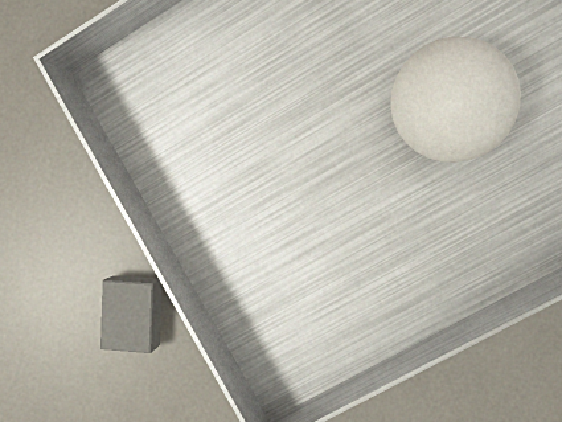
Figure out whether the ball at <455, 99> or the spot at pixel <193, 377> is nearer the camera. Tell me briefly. Closer: the ball at <455, 99>
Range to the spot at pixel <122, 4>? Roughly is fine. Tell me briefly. It's roughly 303 mm from the lens.
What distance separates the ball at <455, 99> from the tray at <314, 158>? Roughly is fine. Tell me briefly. Roughly 86 mm in a straight line.
